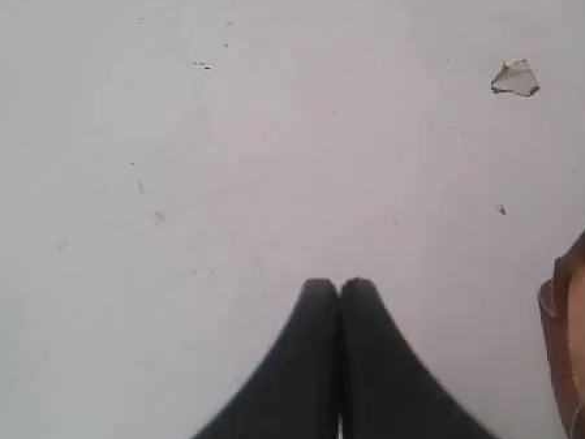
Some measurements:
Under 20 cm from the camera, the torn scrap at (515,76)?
No.
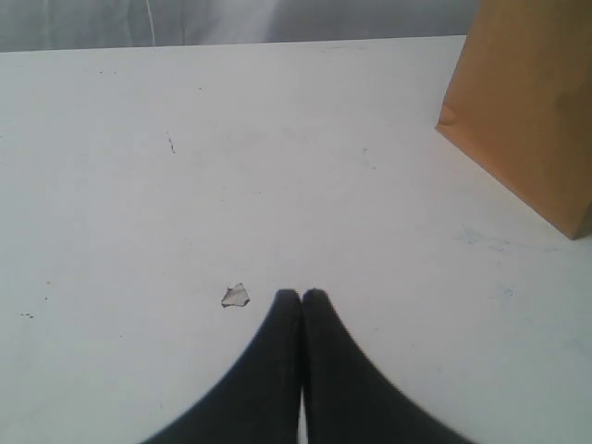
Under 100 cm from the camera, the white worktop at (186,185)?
Yes.
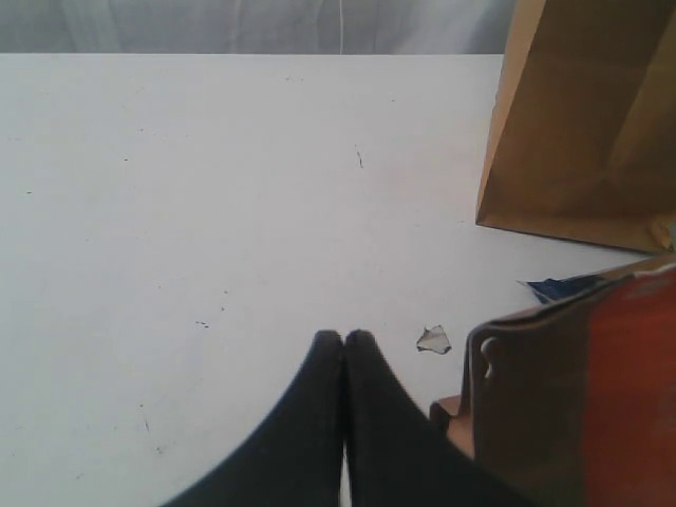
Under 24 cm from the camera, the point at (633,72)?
No.
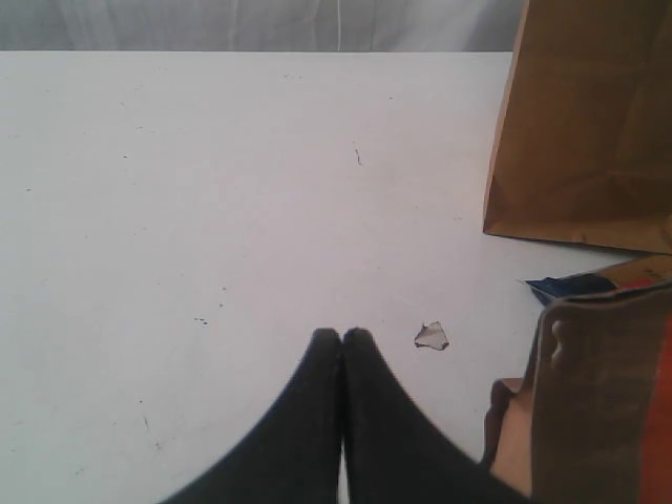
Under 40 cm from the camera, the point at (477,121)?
No.
